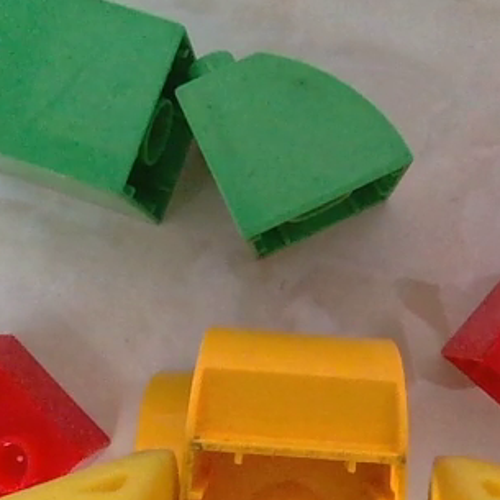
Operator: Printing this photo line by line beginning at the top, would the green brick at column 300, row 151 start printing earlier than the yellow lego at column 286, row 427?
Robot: yes
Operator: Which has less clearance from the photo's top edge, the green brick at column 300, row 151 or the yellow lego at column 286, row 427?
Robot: the green brick
